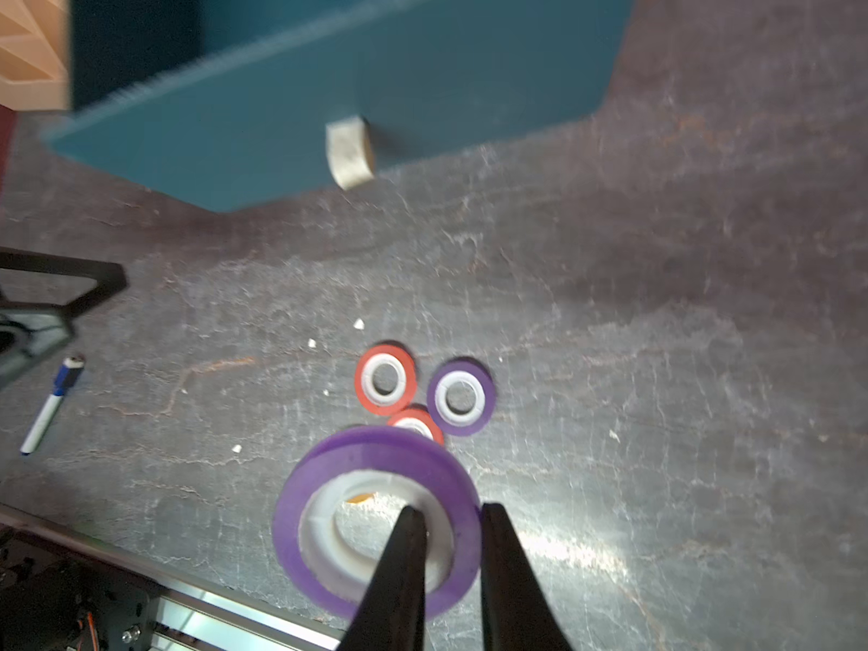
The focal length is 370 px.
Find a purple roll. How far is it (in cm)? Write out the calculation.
Location: (462, 371)
Endpoints: (427, 397), (495, 397)
Apparent span = 495 - 427 = 68 px
Real span ≈ 5.5 cm
Distance from the camera = focal length · real span / apparent span = 370 · 5.5 / 68 = 29.9 cm
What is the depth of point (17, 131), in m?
0.453
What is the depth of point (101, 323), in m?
0.390
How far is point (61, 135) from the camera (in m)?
0.116
